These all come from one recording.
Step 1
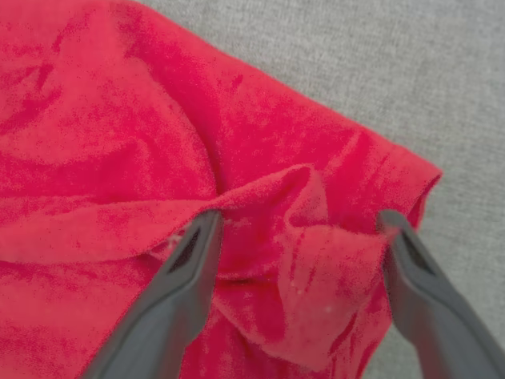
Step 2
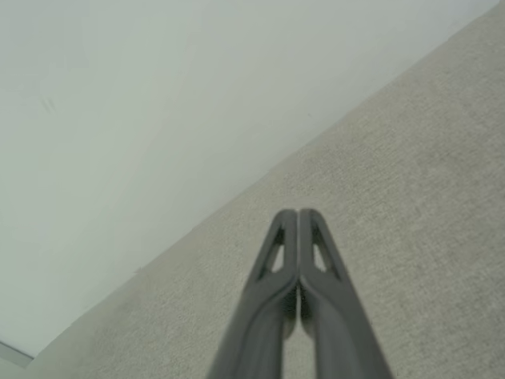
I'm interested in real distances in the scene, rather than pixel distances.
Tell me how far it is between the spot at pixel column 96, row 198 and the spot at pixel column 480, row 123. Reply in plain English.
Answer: Close to 659 mm.
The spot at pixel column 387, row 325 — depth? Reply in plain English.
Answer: Estimated at 199 mm.
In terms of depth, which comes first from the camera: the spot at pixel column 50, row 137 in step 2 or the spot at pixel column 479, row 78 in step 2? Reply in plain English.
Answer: The closer one is the spot at pixel column 479, row 78 in step 2.
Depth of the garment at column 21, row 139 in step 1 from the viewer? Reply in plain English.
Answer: About 143 mm from the camera.
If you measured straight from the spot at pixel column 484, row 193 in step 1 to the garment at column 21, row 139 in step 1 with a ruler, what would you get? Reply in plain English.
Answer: Best guess: 166 mm.
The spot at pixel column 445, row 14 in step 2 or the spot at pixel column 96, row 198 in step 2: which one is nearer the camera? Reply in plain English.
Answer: The spot at pixel column 445, row 14 in step 2 is in front.
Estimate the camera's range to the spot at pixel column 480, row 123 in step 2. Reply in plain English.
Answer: I'd estimate 252 mm.
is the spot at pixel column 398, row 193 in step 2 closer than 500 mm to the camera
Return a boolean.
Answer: True
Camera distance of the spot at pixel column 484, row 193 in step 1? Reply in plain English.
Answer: The depth is 137 mm.
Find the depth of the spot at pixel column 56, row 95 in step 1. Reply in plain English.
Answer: Its depth is about 143 mm.
